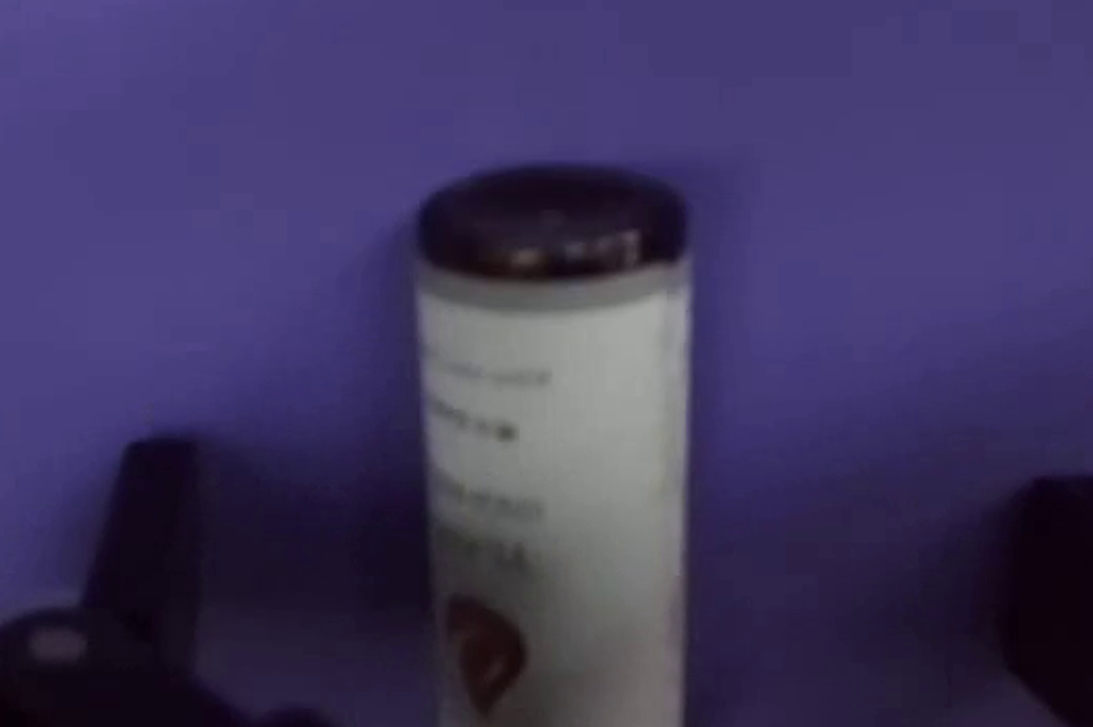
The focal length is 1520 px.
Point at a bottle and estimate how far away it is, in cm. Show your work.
Position in the image: (560, 512)
Edges: (428, 506), (685, 494)
Apparent span = sqrt((685 - 428)**2 + (506 - 494)**2) = 257 px
Real span ~ 2.3 cm
Distance = focal length * real span / apparent span = 1520 * 2.3 / 257 = 13.6 cm
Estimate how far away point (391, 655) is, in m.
0.17
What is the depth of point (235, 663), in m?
0.17
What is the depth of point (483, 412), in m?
0.13
